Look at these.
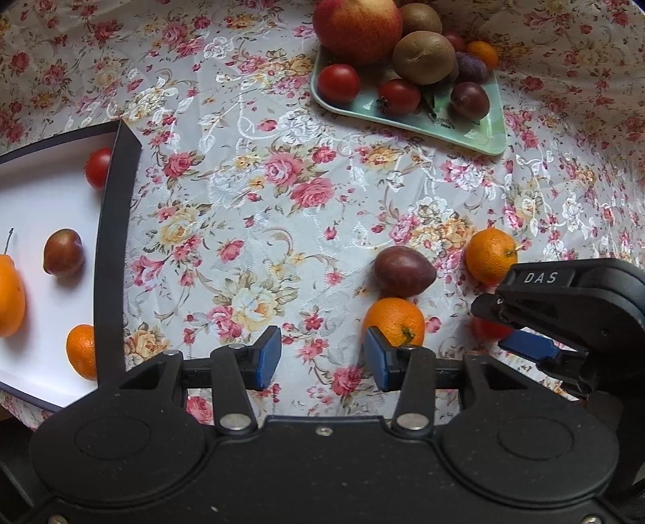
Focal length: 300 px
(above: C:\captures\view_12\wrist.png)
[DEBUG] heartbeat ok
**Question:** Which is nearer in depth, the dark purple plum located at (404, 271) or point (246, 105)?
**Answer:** The dark purple plum located at (404, 271)

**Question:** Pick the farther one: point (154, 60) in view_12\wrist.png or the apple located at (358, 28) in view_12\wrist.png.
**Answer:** Point (154, 60) in view_12\wrist.png

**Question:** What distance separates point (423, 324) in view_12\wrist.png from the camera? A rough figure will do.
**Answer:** ~7 inches

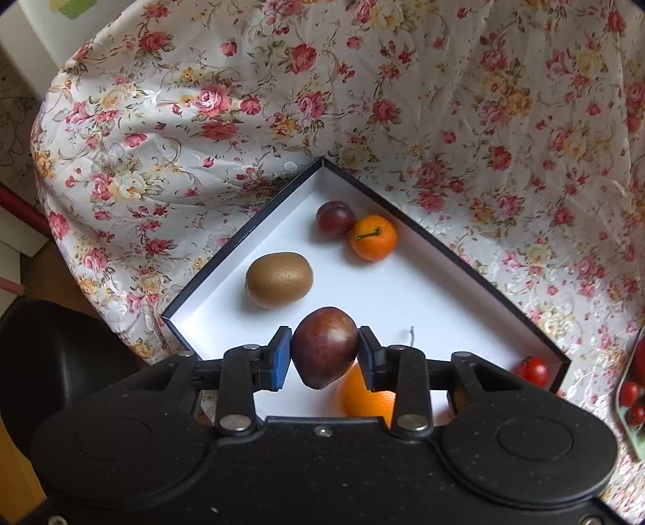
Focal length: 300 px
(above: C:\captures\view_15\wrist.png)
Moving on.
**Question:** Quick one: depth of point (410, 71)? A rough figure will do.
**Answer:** ~8 inches

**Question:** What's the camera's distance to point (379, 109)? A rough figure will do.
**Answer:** ~10 inches

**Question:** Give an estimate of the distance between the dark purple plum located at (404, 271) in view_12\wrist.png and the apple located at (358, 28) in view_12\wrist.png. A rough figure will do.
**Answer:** ~7 inches

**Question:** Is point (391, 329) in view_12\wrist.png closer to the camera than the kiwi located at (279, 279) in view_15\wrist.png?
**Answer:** Yes

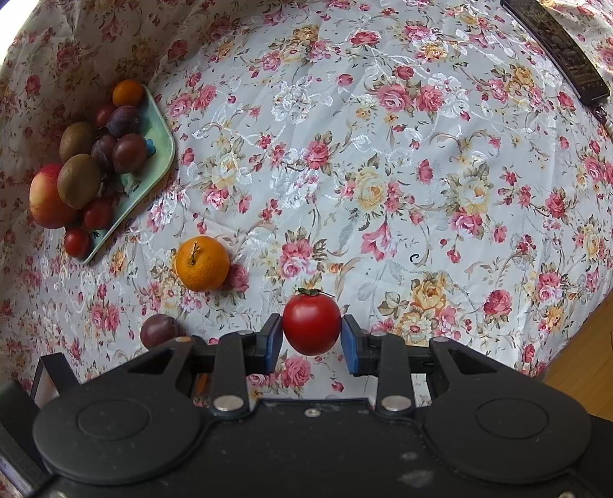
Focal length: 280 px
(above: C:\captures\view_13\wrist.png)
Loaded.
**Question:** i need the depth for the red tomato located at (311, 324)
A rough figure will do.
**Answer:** ~5 inches

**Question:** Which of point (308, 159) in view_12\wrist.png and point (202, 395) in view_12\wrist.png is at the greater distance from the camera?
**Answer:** Point (308, 159) in view_12\wrist.png

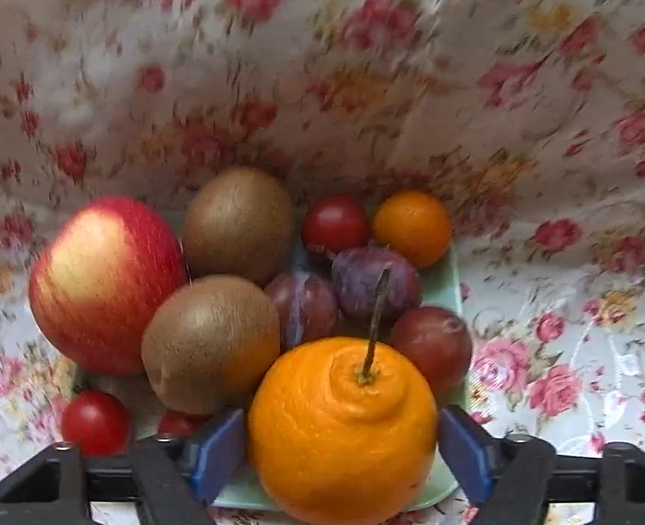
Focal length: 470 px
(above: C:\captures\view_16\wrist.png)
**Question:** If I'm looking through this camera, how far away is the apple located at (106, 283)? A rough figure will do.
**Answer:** ~6 inches

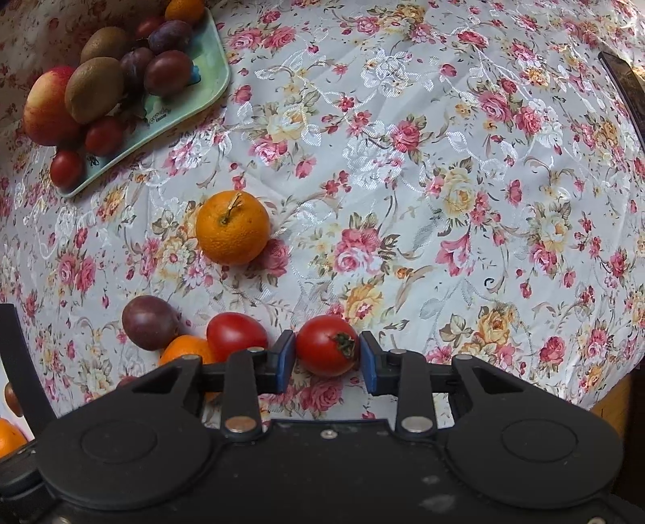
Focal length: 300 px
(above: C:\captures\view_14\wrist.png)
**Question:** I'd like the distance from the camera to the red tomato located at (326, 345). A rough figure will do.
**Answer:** ~5 inches

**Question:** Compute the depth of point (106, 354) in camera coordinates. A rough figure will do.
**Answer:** ~7 inches

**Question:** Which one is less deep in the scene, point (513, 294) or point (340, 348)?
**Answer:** Point (340, 348)

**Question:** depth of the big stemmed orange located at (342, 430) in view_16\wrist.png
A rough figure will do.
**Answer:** ~5 inches

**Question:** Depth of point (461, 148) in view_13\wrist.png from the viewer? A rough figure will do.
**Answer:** ~8 inches

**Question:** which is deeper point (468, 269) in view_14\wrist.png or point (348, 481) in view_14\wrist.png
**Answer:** Point (468, 269) in view_14\wrist.png

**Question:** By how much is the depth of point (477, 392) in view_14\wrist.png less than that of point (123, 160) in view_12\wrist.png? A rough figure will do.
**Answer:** 4 inches

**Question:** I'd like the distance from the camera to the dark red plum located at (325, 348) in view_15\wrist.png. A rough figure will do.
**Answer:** ~5 inches

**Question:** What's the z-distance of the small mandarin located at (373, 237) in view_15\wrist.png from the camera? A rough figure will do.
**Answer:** ~10 inches

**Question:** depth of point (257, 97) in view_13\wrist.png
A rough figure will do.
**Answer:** ~9 inches

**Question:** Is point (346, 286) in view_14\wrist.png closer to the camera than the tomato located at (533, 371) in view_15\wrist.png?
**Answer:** Yes

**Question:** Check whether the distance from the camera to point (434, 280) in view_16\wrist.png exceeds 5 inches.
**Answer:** Yes

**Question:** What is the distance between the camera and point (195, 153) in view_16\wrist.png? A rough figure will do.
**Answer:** ~8 inches

